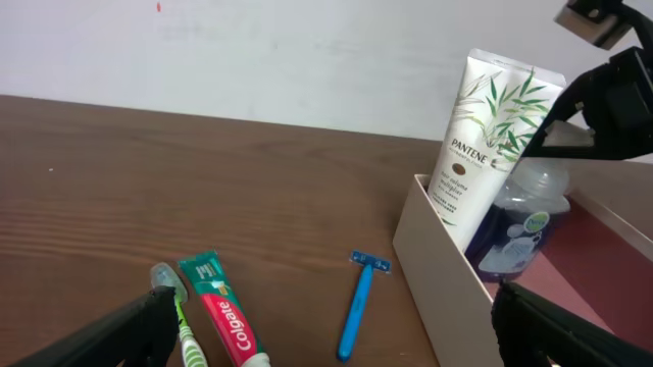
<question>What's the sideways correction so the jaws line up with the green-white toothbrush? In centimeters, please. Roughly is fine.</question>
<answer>13cm to the left.</answer>
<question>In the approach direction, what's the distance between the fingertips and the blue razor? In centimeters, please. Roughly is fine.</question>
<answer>20cm.</answer>
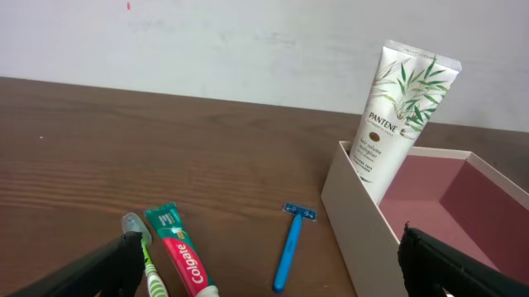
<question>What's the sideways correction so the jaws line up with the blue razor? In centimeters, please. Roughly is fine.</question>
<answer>4cm to the right.</answer>
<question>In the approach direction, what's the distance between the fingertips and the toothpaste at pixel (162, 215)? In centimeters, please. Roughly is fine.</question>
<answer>16cm.</answer>
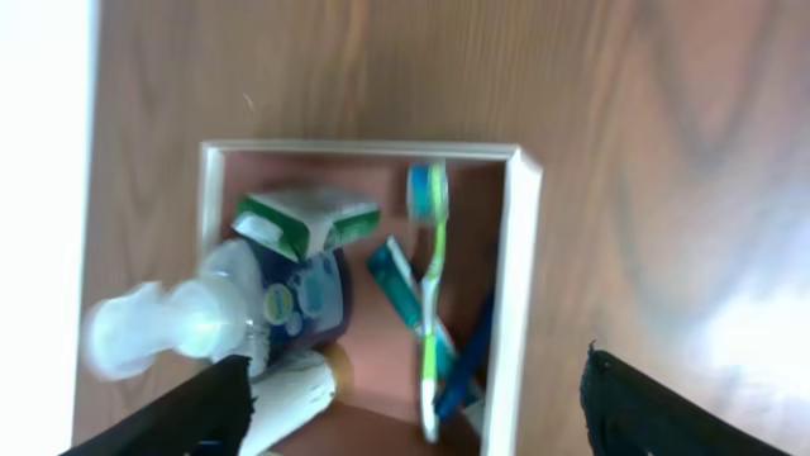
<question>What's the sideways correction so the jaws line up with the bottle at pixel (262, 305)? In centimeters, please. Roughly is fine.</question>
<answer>8cm to the left.</answer>
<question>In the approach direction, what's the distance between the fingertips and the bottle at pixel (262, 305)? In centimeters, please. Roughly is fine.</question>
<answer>12cm.</answer>
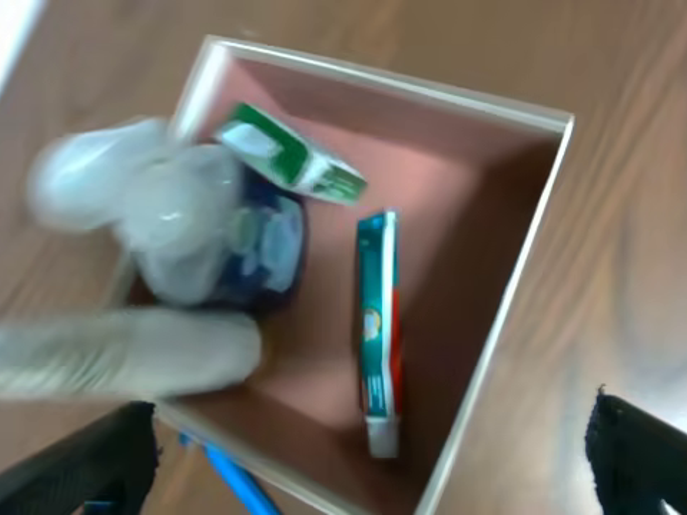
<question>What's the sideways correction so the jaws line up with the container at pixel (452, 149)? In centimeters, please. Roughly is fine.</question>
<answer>5cm to the right.</answer>
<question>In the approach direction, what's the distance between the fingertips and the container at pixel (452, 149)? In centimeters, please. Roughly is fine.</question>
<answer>21cm.</answer>
